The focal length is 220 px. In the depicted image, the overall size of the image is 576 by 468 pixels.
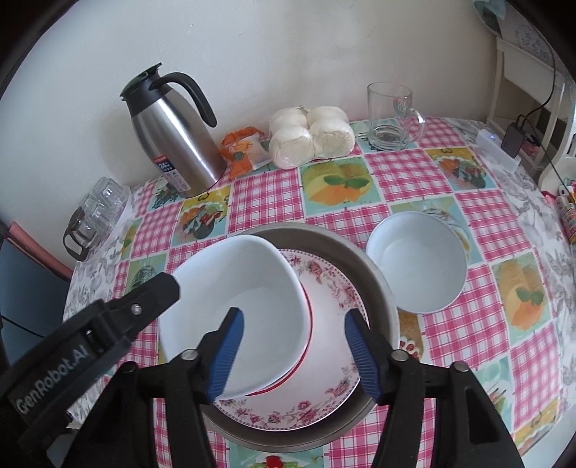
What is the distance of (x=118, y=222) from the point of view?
0.45 metres

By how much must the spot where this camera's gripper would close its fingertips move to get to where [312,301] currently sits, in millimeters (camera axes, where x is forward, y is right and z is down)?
(97, 20, 13)

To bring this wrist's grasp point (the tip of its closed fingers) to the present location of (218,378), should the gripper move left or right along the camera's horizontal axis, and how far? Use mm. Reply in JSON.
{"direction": "left", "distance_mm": 29}

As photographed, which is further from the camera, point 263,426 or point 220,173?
point 220,173

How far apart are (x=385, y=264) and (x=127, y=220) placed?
594 millimetres

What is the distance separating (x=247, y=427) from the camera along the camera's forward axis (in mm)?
153

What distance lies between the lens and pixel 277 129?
0.34m

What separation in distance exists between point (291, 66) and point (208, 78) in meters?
0.18

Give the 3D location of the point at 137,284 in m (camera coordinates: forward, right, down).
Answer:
(0.344, -0.293, 0.058)

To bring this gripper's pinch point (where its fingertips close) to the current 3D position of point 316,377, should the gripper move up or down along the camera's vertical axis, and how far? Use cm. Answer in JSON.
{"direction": "down", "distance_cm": 8.0}

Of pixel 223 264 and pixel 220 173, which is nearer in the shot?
pixel 223 264

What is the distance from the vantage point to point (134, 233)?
0.41 meters

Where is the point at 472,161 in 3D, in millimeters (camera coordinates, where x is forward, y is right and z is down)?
(295, 351, -179)

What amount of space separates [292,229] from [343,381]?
0.533 feet

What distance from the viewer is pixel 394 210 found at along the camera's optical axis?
28.9cm

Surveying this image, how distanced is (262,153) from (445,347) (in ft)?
1.36

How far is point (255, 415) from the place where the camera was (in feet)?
0.54

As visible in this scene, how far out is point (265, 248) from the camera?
15.5cm

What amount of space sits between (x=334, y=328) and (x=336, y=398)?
0.07 metres

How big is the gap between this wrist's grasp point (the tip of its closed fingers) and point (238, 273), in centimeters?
7.4

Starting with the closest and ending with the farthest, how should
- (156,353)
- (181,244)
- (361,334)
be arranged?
1. (361,334)
2. (156,353)
3. (181,244)

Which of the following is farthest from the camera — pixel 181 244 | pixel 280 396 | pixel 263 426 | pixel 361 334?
pixel 181 244

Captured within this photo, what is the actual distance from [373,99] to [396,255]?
261 millimetres

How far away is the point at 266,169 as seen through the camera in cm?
39.5

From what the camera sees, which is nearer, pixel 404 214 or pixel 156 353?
pixel 404 214

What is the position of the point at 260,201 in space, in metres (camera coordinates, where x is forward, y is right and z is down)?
(0.352, -0.051, -0.085)

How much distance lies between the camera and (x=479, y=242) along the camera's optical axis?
23.0 cm
